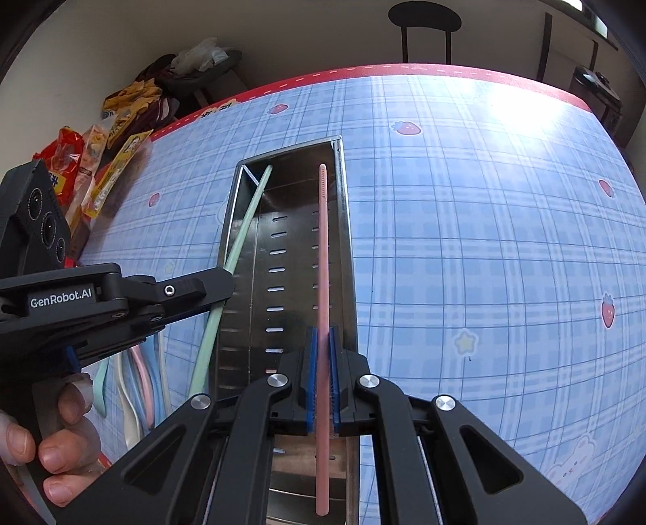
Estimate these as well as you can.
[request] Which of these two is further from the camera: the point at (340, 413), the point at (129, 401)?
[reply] the point at (129, 401)
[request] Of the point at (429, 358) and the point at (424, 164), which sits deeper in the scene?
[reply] the point at (424, 164)
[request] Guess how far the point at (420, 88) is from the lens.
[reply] 238 mm
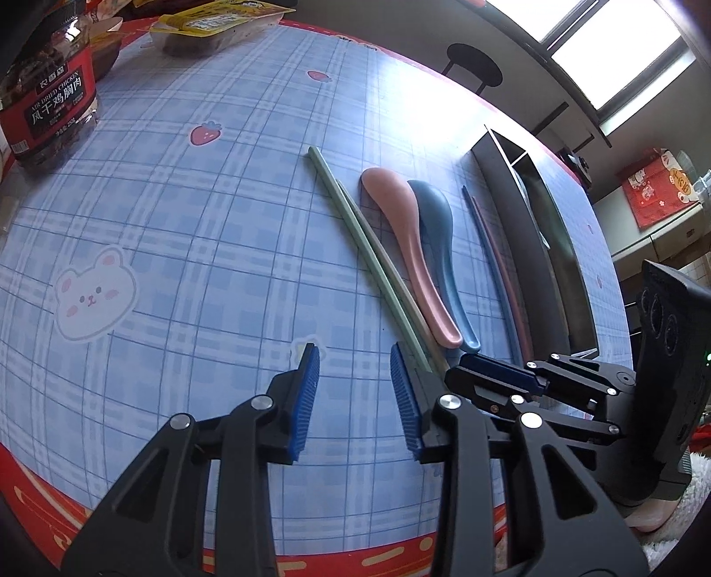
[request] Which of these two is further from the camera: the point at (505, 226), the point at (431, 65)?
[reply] the point at (431, 65)
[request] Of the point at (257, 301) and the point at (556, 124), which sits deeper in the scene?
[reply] the point at (556, 124)
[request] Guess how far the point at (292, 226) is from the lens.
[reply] 164 mm
